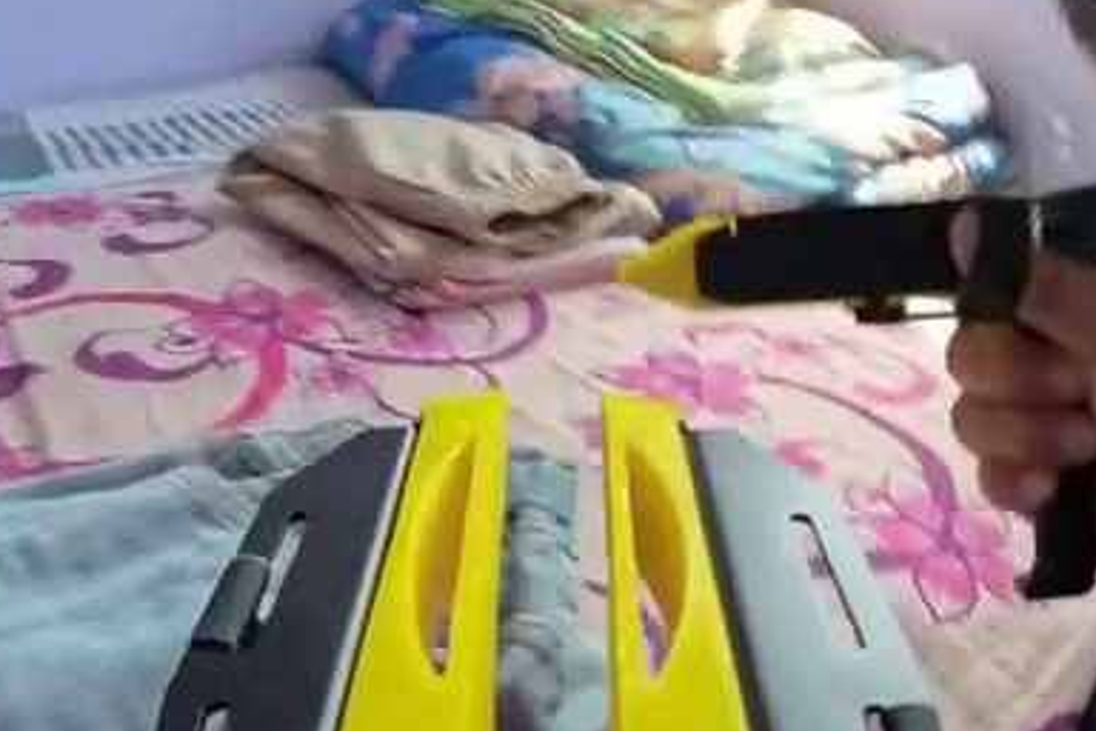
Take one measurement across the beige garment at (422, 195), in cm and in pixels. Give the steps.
Real span ≈ 45.6 cm
Endpoints: (229, 195), (646, 195)
Span in the image = 646 - 229 = 417 px
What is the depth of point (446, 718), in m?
0.075
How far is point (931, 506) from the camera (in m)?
0.518
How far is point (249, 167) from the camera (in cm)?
84.9
